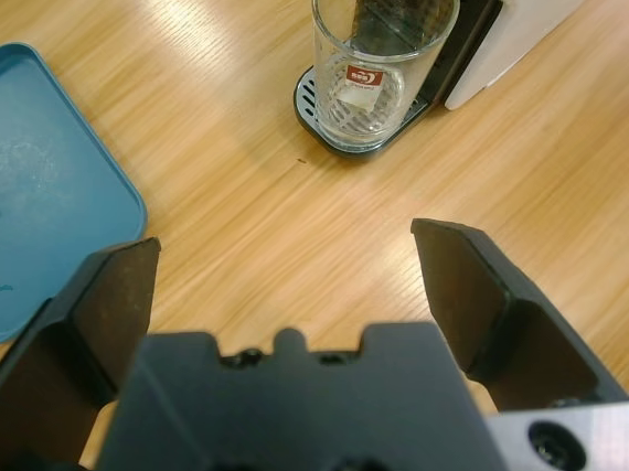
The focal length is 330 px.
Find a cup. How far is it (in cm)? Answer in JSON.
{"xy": [382, 25], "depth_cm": 22.1}
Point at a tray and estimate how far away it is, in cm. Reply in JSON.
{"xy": [27, 193], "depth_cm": 27.0}
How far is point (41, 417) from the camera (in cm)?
6.6
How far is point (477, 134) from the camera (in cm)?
26.0
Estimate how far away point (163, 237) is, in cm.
25.9
